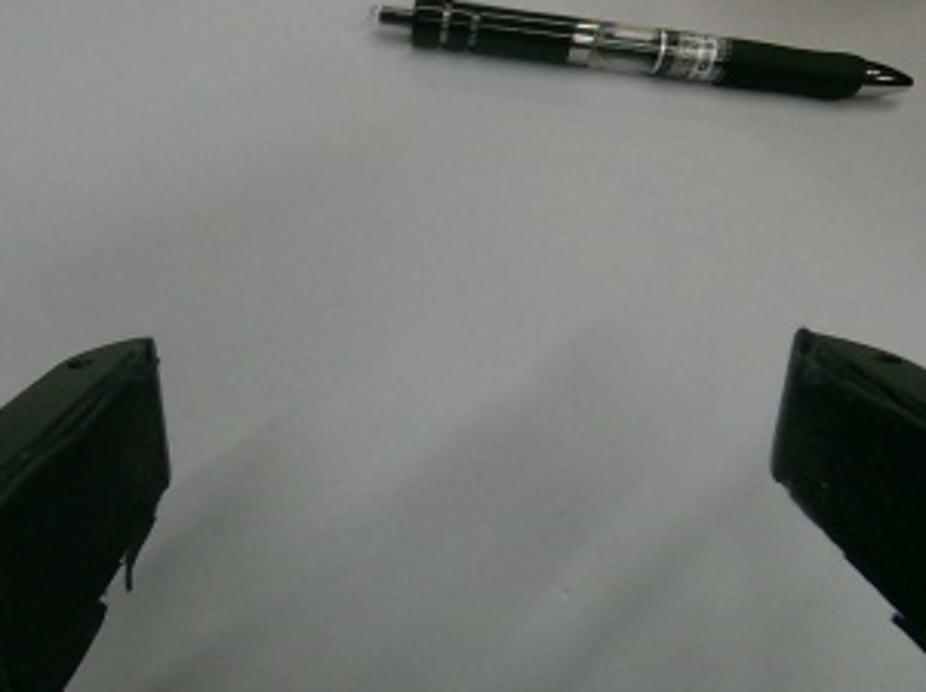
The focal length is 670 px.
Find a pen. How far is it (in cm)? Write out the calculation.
Pixel: (450, 23)
Endpoints: (376, 14), (913, 84)
Span in pixels = sqrt((913 - 376)**2 + (84 - 14)**2) = 542 px
True span ~ 15.1 cm
Distance from the camera = focal length * true span / span in pixels = 670 * 15.1 / 542 = 18.7 cm
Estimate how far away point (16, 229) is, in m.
0.14
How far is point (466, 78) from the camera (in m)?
0.18
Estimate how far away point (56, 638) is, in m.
0.07
